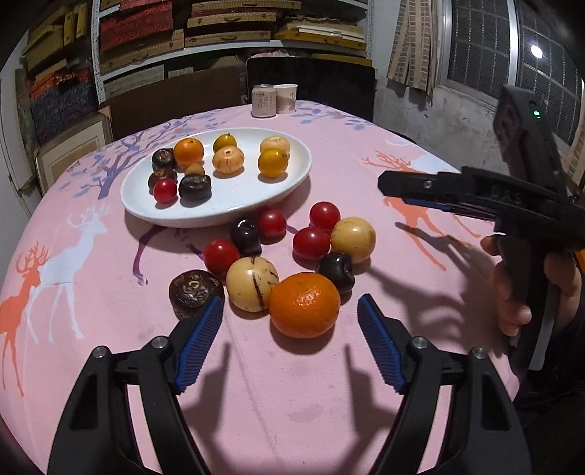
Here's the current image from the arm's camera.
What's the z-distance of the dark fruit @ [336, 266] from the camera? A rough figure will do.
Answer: 16 centimeters
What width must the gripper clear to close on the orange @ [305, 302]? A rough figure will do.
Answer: 4 centimeters
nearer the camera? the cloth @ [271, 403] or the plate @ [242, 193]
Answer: the cloth
